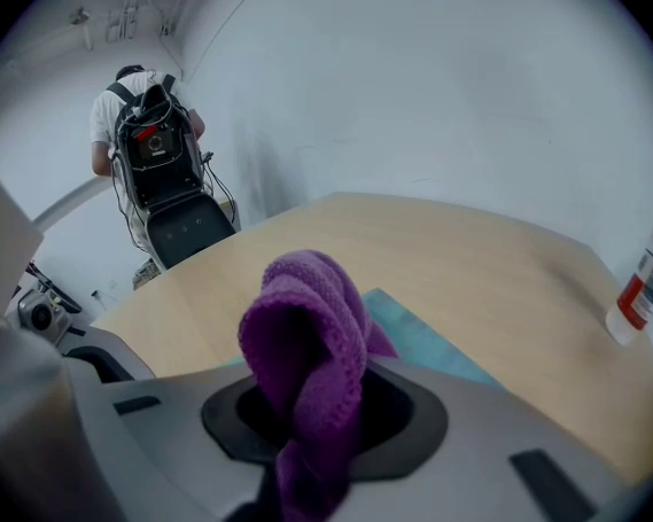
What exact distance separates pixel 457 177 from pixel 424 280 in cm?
48.8

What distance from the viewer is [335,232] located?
0.39 meters

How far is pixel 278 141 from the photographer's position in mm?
872

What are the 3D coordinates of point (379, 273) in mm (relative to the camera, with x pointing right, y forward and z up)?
(77, 248, -18)

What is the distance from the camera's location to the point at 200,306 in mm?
226

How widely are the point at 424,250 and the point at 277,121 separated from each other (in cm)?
102.3

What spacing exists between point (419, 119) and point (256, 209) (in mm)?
1237

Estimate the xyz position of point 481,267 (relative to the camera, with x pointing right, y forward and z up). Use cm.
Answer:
(25.1, 22.7, -0.8)

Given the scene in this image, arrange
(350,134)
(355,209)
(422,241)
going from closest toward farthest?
(422,241)
(355,209)
(350,134)

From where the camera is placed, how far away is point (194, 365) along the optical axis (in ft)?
0.48

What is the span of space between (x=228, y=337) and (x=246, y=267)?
6.09 inches

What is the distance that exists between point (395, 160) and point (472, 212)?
32.6cm

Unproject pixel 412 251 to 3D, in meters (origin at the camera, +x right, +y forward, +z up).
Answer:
(0.150, 0.286, 0.017)

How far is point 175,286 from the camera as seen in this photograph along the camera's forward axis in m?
0.28

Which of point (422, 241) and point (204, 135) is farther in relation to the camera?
point (204, 135)

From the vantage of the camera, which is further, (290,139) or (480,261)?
(290,139)

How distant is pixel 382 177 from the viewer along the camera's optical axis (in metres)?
0.64

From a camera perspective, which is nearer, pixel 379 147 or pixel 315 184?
pixel 379 147

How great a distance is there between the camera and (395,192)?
633 millimetres

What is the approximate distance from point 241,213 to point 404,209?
1.48 meters

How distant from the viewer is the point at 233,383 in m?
0.06

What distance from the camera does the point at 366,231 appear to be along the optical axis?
376 mm

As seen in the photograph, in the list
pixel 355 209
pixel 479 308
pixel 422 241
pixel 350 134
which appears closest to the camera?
pixel 479 308
